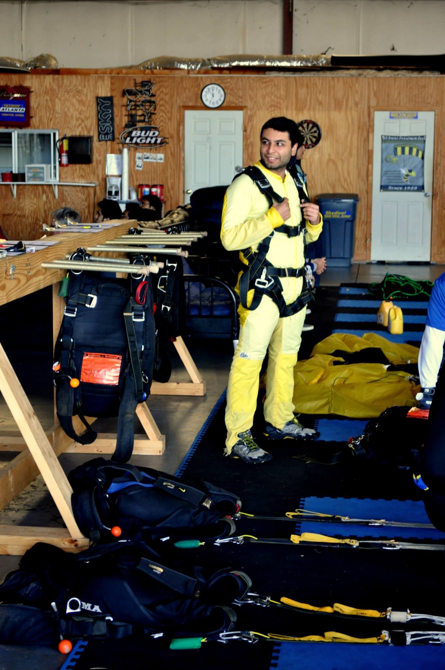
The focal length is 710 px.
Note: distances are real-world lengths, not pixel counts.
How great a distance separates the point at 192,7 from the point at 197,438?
10865 millimetres

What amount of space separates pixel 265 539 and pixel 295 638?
66cm

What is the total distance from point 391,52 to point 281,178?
10.3 metres

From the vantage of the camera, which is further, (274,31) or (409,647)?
(274,31)

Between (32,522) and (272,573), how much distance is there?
43.1 inches

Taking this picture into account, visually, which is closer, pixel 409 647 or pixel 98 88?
pixel 409 647

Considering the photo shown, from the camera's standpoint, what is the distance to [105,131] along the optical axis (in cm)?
1218

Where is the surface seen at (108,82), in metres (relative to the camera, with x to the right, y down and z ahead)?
(-1.93, -4.25, 12.03)

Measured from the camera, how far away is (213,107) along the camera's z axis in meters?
12.0

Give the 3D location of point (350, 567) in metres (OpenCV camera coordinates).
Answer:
(0.49, 0.90, 2.76)

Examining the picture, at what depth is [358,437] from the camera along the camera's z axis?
152 inches

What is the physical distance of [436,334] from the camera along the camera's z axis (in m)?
3.17

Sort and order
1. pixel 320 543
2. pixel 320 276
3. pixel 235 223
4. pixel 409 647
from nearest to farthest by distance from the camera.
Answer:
pixel 409 647, pixel 320 543, pixel 235 223, pixel 320 276

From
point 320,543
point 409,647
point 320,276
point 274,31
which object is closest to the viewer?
point 409,647

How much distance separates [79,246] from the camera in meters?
3.68

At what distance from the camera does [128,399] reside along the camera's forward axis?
10.5 ft

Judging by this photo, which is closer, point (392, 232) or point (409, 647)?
point (409, 647)

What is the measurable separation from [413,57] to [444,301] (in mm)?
9753

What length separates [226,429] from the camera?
4.33 meters

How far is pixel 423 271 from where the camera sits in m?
11.3

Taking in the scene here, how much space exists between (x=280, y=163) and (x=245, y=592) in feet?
7.09

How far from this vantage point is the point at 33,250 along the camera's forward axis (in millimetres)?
3104

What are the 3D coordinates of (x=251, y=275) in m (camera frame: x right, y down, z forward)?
(0.15, -0.31, 3.73)
